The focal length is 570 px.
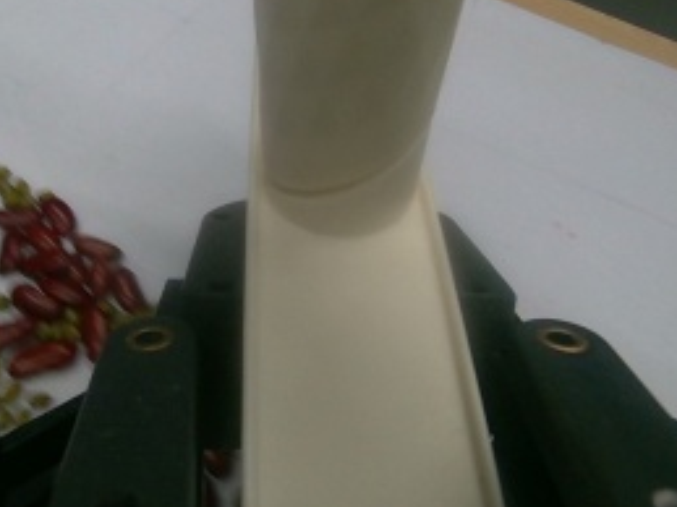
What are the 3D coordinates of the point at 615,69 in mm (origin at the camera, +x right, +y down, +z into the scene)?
(156, -105, 337)

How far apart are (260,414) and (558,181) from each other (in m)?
0.217

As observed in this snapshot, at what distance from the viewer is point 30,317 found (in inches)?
5.64

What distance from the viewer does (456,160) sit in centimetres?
24.2

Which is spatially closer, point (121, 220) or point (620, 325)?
point (121, 220)

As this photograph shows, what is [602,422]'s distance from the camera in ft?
0.203

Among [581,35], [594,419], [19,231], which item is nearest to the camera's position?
[594,419]

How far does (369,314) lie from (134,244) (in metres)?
0.112

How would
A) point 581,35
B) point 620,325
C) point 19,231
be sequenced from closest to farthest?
1. point 19,231
2. point 620,325
3. point 581,35

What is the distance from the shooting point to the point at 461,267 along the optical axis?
0.299 ft

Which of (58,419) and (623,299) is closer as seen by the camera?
(58,419)

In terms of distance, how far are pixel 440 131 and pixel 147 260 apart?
0.143 meters

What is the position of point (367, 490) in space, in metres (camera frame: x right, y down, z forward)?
(0.003, 0.026, 0.065)

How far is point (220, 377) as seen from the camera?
3.02 inches

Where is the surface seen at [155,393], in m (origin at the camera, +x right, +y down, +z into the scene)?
(-0.020, 0.015, 0.061)

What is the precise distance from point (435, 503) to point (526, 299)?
0.496ft

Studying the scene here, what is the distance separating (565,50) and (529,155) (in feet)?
0.373

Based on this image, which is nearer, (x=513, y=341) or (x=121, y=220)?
(x=513, y=341)

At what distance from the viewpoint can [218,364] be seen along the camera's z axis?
7.8cm

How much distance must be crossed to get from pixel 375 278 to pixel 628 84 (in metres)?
0.305

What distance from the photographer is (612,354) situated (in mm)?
74

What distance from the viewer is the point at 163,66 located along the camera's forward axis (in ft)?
0.745

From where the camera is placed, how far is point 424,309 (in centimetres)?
8.1
